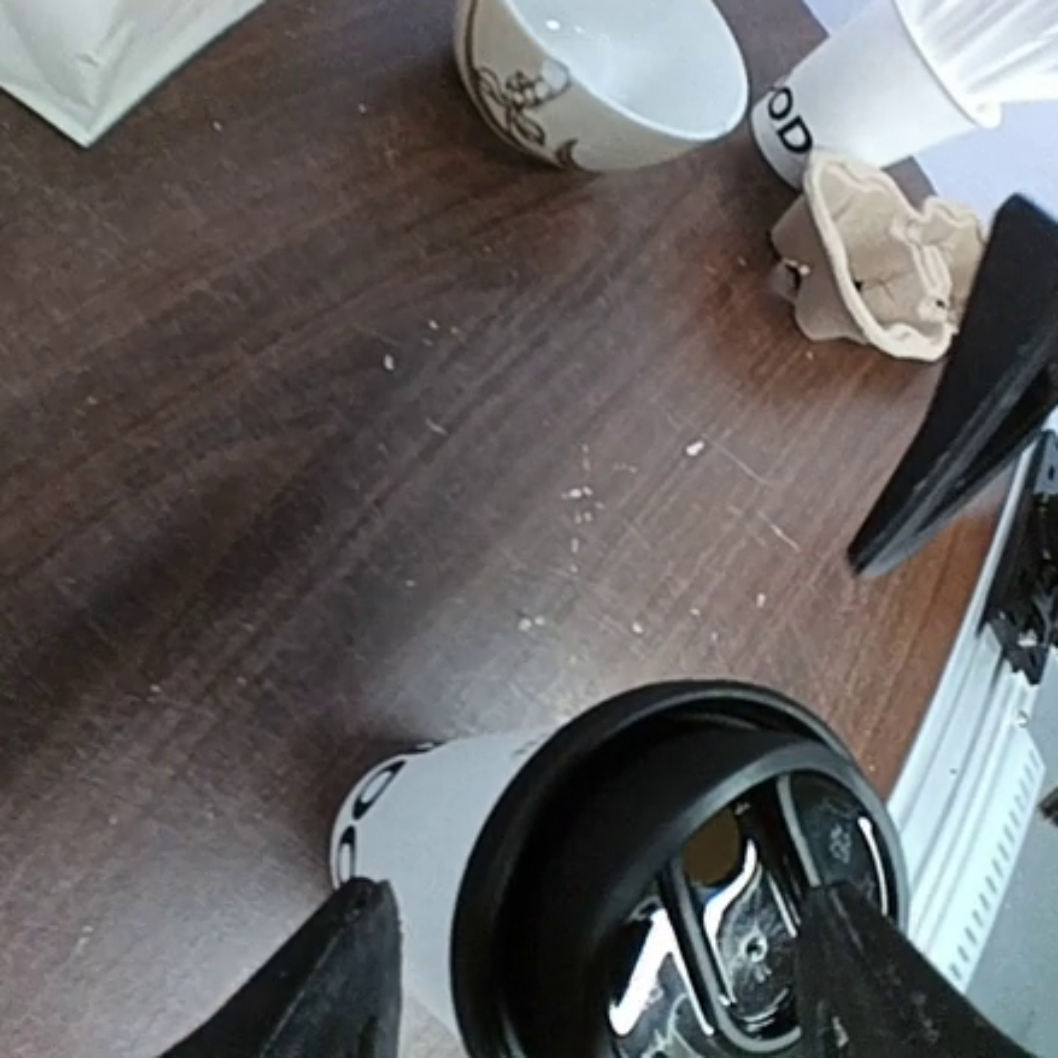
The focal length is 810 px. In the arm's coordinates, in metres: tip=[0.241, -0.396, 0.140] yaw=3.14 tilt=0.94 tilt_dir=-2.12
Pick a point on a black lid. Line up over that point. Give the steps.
Black lid: pixel (680, 866)
Spot straight below the gripper: (561, 913)
Error right in the picture ~ 0.015 m
Error up in the picture ~ 0.006 m
Picture right, in the arm's axes = (cos(yaw), sin(yaw)) = (cos(3.14), sin(3.14)) = (-1.000, 0.002)
Picture up, in the arm's axes = (-sin(yaw), cos(yaw)) = (-0.002, -1.000)
Move = error right * picture right + error up * picture up = 0.015 * (-1.000, 0.002) + 0.006 * (-0.002, -1.000) = (-0.015, -0.006) m
Target = tip + move = (0.241, -0.396) + (-0.015, -0.006) = (0.226, -0.402) m
Length of the move = sqrt((-0.015)**2 + (-0.006)**2) = 0.016 m
Lined up before the move (within 0.02 m)? 0.016 < 0.02, so yes
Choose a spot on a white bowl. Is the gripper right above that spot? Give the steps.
White bowl: pixel (596, 46)
Spot straight below the gripper: (561, 913)
Error right in the picture ~ 0.065 m
Error up in the picture ~ 0.297 m
Picture right, in the arm's axes = (cos(yaw), sin(yaw)) = (cos(3.14), sin(3.14)) = (-1.000, 0.002)
Picture up, in the arm's axes = (-sin(yaw), cos(yaw)) = (-0.002, -1.000)
Move = error right * picture right + error up * picture up = 0.065 * (-1.000, 0.002) + 0.297 * (-0.002, -1.000) = (-0.066, -0.297) m
Target = tip + move = (0.241, -0.396) + (-0.066, -0.297) = (0.175, -0.693) m
Length of the move = sqrt((-0.066)**2 + (-0.297)**2) = 0.304 m
Lined up (within 0.02 m)? 0.304 >= 0.02, so no
